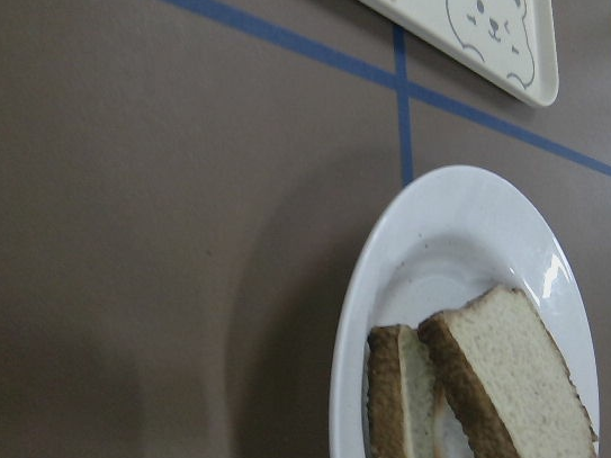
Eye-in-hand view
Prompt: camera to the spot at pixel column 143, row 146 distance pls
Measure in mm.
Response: About 186 mm from the camera.

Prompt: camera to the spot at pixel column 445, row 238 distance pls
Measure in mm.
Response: About 259 mm from the camera.

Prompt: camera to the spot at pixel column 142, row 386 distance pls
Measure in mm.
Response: About 173 mm from the camera.

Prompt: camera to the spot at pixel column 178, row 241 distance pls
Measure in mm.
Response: About 190 mm from the camera.

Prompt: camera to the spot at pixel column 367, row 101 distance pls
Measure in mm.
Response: About 270 mm from the camera.

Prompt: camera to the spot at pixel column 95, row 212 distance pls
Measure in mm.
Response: About 172 mm from the camera.

